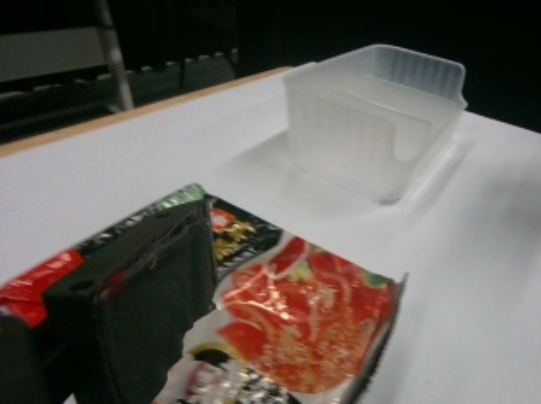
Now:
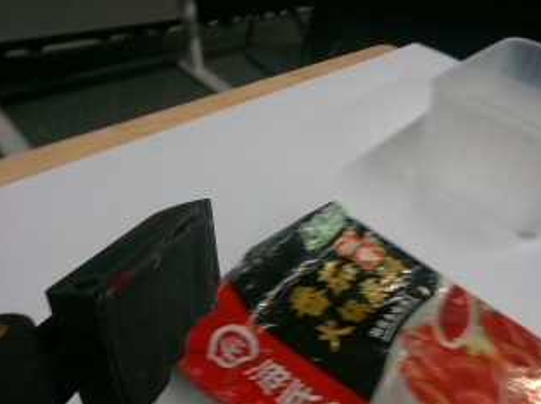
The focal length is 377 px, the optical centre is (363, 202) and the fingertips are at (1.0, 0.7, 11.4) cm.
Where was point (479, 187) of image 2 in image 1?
[339, 165]
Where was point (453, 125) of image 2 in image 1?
[308, 113]
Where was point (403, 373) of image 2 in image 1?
[227, 300]
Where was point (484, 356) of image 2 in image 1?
[302, 281]
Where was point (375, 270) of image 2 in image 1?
[225, 231]
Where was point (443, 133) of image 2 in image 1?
[300, 122]
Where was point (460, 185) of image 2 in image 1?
[325, 167]
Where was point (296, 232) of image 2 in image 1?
[154, 207]
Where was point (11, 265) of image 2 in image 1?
out of view
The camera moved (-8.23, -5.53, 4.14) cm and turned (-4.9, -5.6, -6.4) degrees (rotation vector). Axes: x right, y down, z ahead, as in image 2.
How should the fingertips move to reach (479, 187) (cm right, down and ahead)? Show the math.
Same point in image 1: (339, 165)
Lens distortion: small
With the camera's turn undone = (339, 165) rotated by (4.9, 5.6, 6.4) degrees = (382, 132)
Shift in x = 382 - 479 = -97 px
Pixels from centre = 382 - 363 = 19 px
Depth = (focal length * move right - pixels from centre * move ahead) / shift = (377 * (-8.23) - 19 * 4.14) / (-97) = (-3102.71 - 78.66) / (-97) = -3181.37 / (-97) = 32.8 cm
Right of the camera = (x - centre x) * depth / focal length = (479 - 363) * 32.8 / 377 = 10.1 cm
Down from the camera = (y - centre y) * depth / focal length = (187 - 202) * 32.8 / 377 = -1.3 cm
From the fingertips = (right, down, depth) - fingertips = (10.1, -1.3, 32.8) - (1.0, 0.7, 11.4) = (9.1, -2.0, 21.4) cm
Between the fingers? no
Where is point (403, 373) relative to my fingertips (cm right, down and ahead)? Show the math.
Same point in image 1: (227, 300)
Lens distortion: small
With the camera's turn undone = (227, 300) rotated by (4.9, 5.6, 6.4) degrees = (261, 251)
Shift in x = 261 - 403 = -142 px
Pixels from centre = 261 - 363 = -102 px
Depth = (focal length * move right - pixels from centre * move ahead) / shift = (377 * (-8.23) - (-102) * 4.14) / (-142) = (-3102.71 - (-422.28)) / (-142) = -2680.43 / (-142) = 18.9 cm
Right of the camera = (x - centre x) * depth / focal length = (403 - 363) * 18.9 / 377 = 2.0 cm
Down from the camera = (y - centre y) * depth / focal length = (373 - 202) * 18.9 / 377 = 8.6 cm
From the fingertips = (right, down, depth) - fingertips = (2.0, 8.6, 18.9) - (1.0, 0.7, 11.4) = (1.0, 7.9, 7.5) cm
Between the fingers? no
